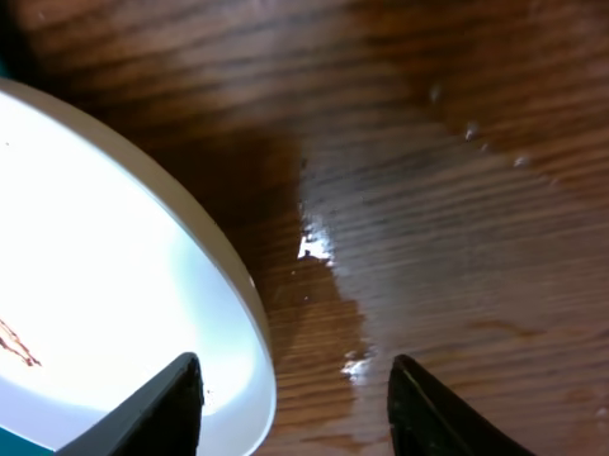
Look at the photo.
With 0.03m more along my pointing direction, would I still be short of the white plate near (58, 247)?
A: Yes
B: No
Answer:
A: Yes
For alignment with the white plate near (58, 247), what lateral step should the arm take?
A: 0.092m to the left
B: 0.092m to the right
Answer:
A: 0.092m to the left
